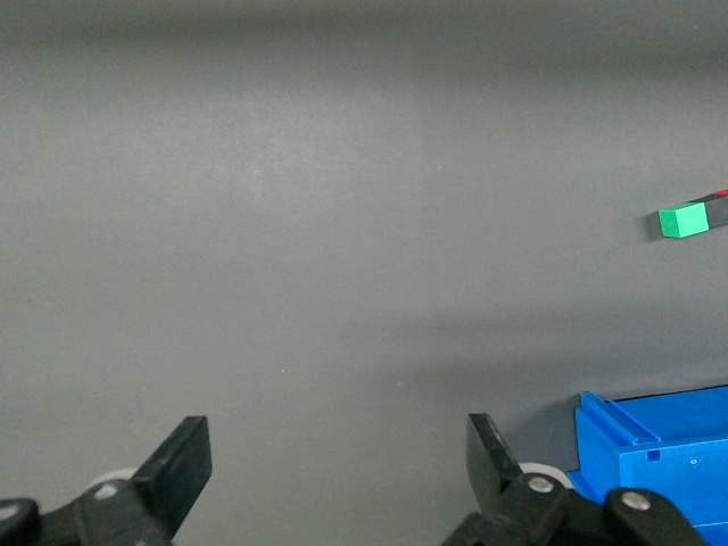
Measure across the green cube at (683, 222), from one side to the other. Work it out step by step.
Physical size: about 3.9 cm
Opposite edges: (680, 205), (687, 236)
Size in pixels = sqrt((687 - 680)^2 + (236 - 205)^2) = 32 px
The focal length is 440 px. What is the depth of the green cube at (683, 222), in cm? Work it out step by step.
Distance = focal length * physical size / size in pixels = 440 * 3.9 / 32 = 53.6 cm
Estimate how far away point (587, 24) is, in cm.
52.9
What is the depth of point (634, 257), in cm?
57.0
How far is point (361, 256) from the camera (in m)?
0.576
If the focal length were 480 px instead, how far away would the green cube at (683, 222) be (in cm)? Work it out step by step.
Distance = focal length * physical size / size in pixels = 480 * 3.9 / 32 = 58.5 cm
